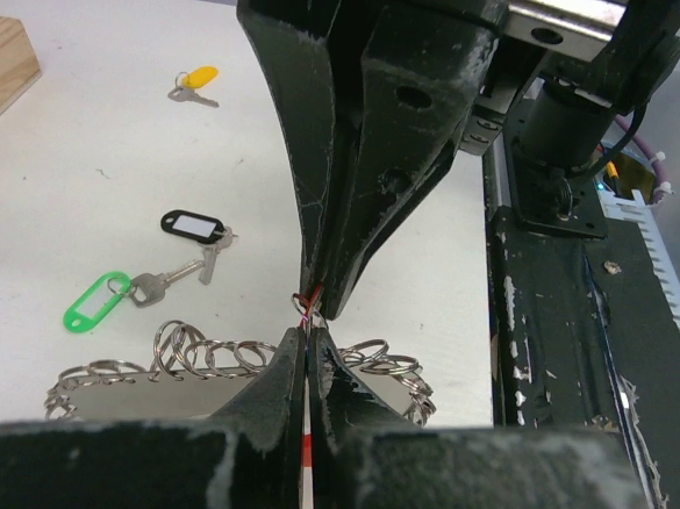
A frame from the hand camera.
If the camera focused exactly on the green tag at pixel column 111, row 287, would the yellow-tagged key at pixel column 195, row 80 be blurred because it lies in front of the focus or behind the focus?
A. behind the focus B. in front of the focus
A
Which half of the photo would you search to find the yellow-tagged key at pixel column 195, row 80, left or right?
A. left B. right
A
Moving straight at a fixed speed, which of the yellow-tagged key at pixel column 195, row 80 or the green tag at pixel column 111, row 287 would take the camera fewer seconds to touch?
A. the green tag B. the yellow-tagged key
A
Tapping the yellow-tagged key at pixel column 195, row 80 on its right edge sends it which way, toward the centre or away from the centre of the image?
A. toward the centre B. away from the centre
B
